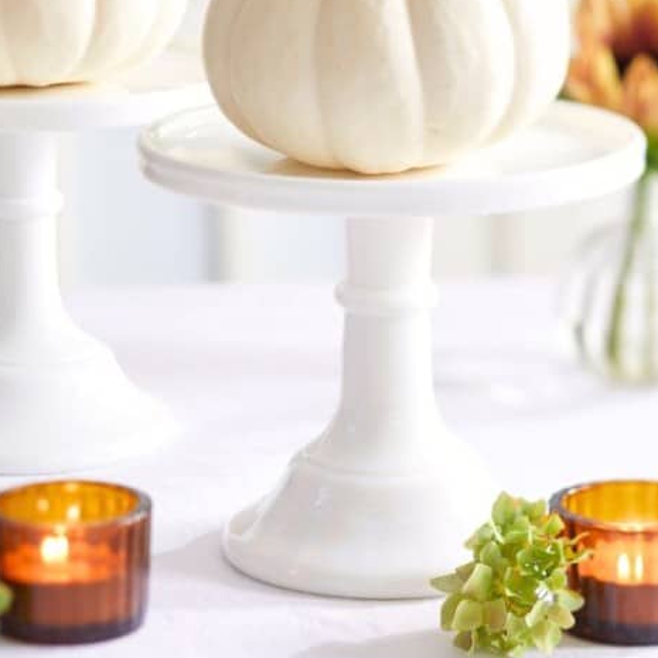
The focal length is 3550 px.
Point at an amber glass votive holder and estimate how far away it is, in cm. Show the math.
Location: (70, 559)
Endpoints: (16, 488), (125, 633)
Span in the image = sqrt((125 - 16)^2 + (633 - 488)^2) = 181 px
True span: about 7.5 cm
Depth = focal length * true span / span in the image = 3550 * 7.5 / 181 = 147.1 cm
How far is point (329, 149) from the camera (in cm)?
154.7
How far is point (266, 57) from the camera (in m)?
1.542
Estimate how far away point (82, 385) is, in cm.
172.9
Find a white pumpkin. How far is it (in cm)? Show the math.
Location: (388, 40)
Endpoints: (205, 58), (568, 23)
Span in the image = sqrt((568 - 205)^2 + (58 - 23)^2) = 365 px
True span: about 15.8 cm
Depth = focal length * true span / span in the image = 3550 * 15.8 / 365 = 153.7 cm
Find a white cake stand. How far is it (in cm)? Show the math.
Location: (388, 401)
Endpoints: (336, 592), (423, 171)
Span in the image = sqrt((423 - 336)^2 + (592 - 171)^2) = 430 px
True span: about 18.8 cm
Depth = focal length * true span / span in the image = 3550 * 18.8 / 430 = 155.2 cm
